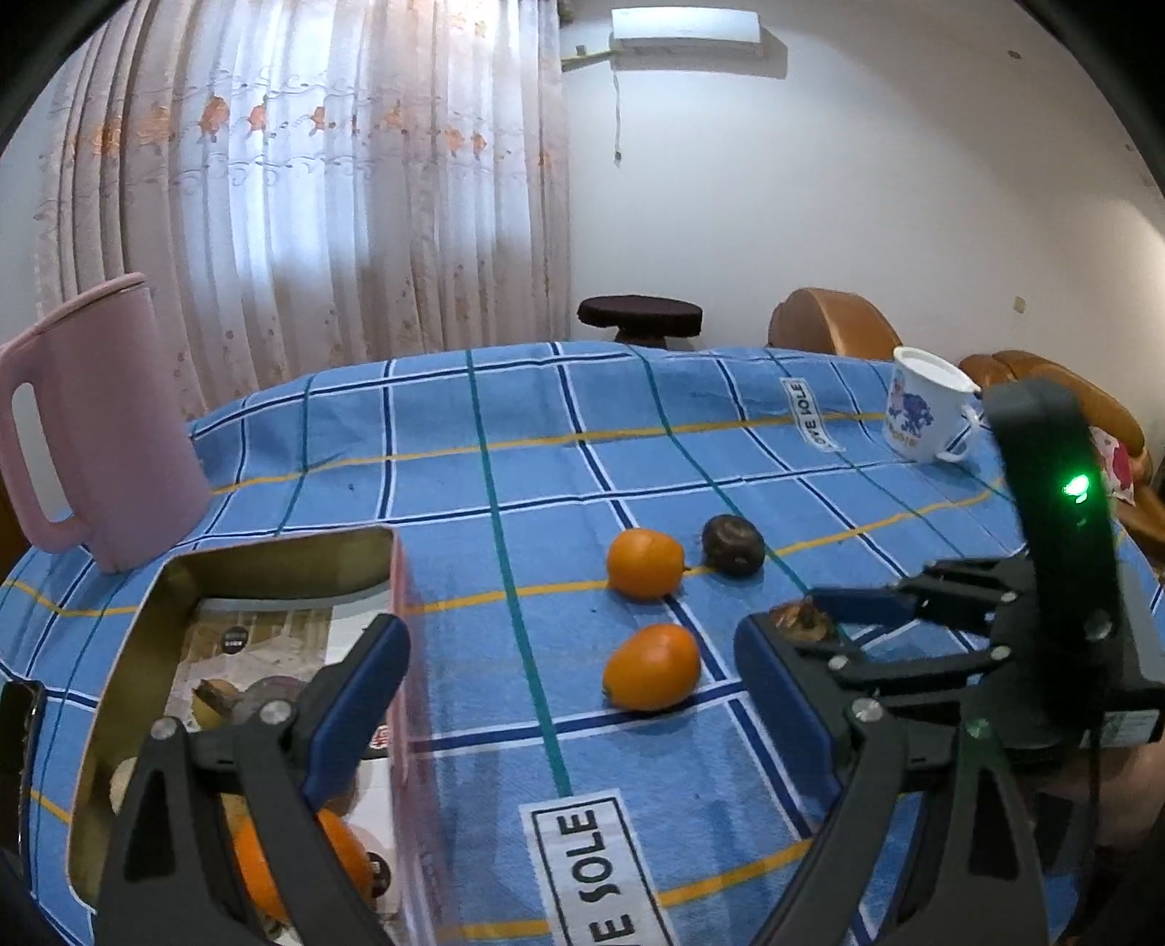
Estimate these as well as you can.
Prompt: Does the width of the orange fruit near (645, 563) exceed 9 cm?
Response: nope

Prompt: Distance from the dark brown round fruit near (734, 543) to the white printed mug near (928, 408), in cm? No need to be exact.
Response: I'd say 30 cm.

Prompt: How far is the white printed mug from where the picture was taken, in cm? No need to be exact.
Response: That's 32 cm.

